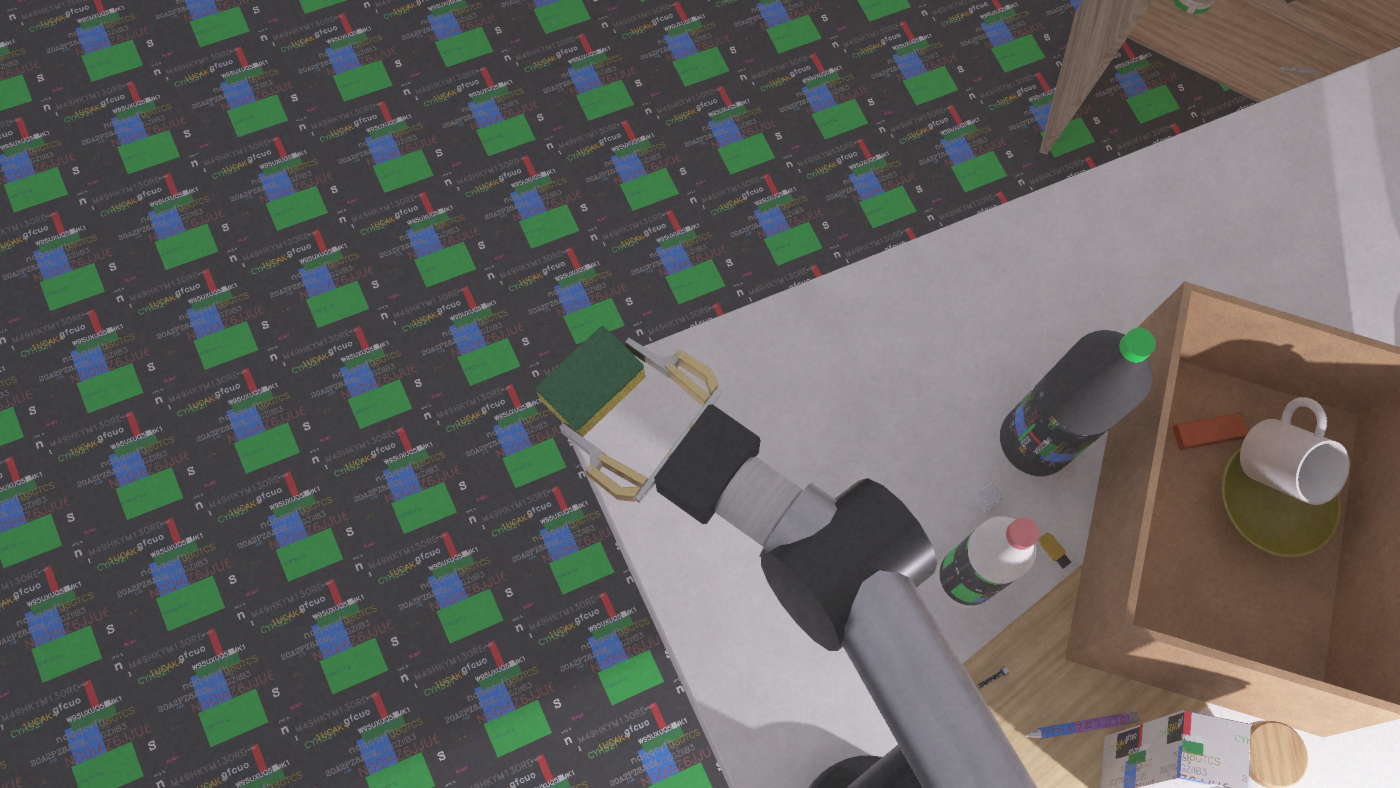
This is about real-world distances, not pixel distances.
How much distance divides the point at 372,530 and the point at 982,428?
1041 mm

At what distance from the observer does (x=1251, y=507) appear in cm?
175.6

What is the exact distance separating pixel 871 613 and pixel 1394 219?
1028mm

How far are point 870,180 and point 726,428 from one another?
1364 mm

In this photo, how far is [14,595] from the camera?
226.4 centimetres

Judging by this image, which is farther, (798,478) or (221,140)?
(221,140)

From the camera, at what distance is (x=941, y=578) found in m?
1.67

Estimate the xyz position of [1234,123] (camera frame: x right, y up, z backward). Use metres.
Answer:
(0.681, 0.345, -1.939)

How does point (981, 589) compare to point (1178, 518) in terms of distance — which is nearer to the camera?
point (981, 589)

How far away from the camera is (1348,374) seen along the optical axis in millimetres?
1731

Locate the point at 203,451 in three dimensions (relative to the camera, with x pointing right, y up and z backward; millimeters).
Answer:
(-773, -89, -2369)

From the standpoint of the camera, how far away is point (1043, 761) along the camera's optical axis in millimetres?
1637

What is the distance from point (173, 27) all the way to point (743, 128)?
0.99 meters

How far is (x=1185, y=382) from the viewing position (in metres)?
1.80

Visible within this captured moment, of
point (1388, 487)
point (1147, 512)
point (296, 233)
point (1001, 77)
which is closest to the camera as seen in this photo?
point (1147, 512)

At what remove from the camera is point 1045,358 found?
1.80 metres

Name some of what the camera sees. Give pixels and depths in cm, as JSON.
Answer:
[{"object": "mug", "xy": [1286, 451], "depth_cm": 166.4}]

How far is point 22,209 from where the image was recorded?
246.7 cm
